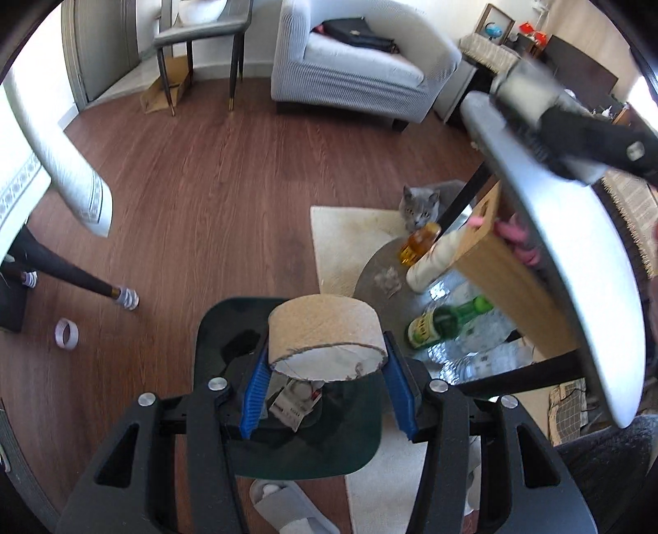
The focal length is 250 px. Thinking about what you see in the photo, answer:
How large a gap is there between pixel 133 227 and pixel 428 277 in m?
0.800

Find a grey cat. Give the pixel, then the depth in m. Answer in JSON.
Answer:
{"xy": [420, 206], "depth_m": 0.597}

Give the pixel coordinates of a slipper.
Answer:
[288,509]

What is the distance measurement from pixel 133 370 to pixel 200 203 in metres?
0.501

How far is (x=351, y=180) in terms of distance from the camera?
822mm

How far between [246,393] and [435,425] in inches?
2.39

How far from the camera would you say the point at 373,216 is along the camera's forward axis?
0.765 metres

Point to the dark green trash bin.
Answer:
(230,341)

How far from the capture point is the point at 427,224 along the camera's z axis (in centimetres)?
45.4

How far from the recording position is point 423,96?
0.800 m

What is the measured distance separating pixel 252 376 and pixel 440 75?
111.8 centimetres

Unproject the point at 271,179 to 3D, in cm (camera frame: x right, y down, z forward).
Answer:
(-17.7, -29.7, 75.9)

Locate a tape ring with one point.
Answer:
(67, 334)

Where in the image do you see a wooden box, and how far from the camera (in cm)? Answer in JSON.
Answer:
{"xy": [494, 263], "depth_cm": 24.6}

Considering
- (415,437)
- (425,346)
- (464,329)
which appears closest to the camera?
(415,437)

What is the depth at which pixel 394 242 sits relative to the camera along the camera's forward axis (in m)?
0.563

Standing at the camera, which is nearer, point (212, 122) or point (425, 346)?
point (425, 346)

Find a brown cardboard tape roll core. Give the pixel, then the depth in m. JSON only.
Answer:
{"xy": [325, 337], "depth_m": 0.086}

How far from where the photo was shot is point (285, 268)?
0.633 m

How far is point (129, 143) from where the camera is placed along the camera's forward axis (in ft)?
2.415

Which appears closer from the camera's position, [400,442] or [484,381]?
[484,381]

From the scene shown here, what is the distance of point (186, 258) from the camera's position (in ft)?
1.929

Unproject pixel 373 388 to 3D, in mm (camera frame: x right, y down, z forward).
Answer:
(62, 155, 308)
